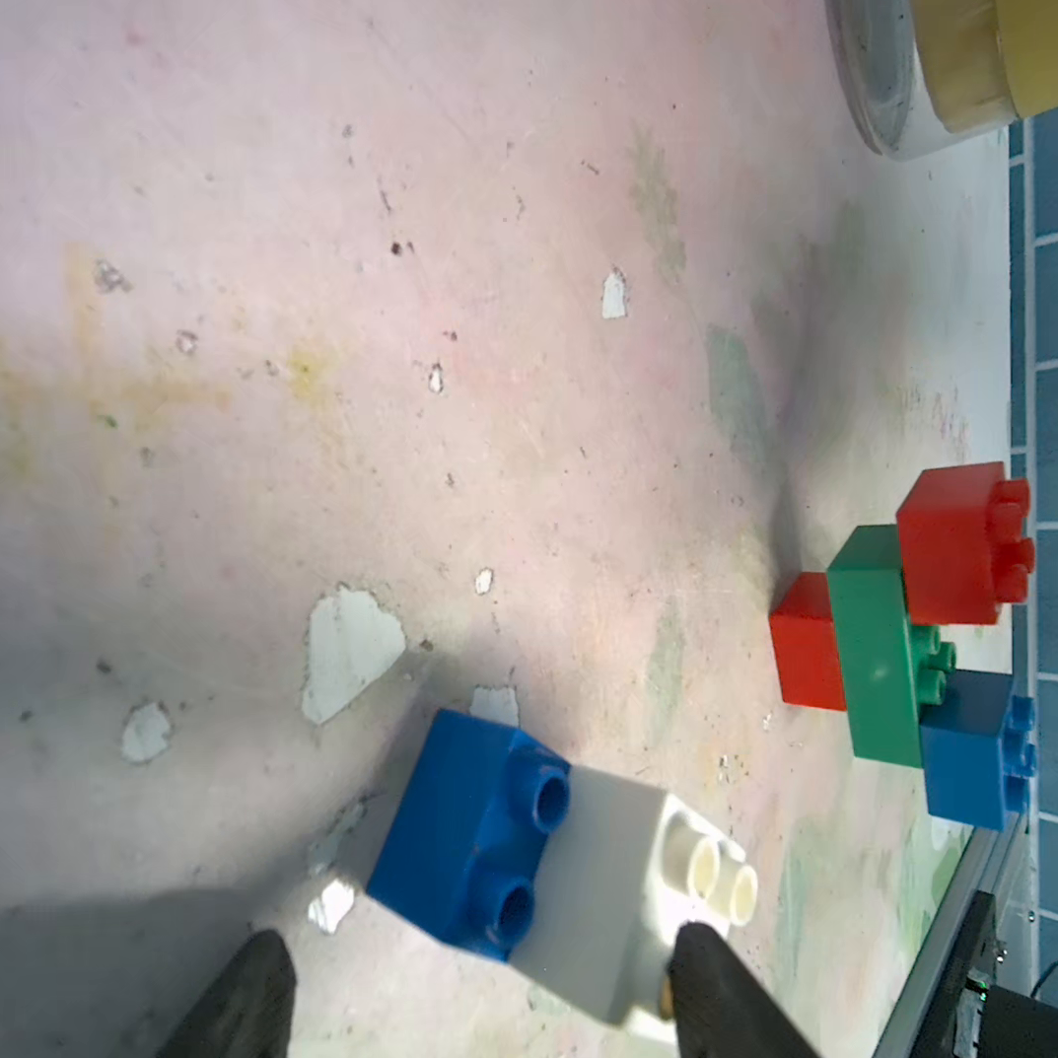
Question: Length of the straight line joining the green brick near [896, 659] and the blue plastic lego brick near [489, 791]?
Answer: 5.6 in

Question: depth of the blue plastic lego brick near [489, 791]
Answer: 4.0 in

Question: Before I pick it up, is the blue plastic lego brick near [489, 791] wider than 0.5 in? Reply YES or NO.
Answer: YES

Question: At what distance from the camera does the green brick near [896, 659] appear?
Answer: 7.3 in

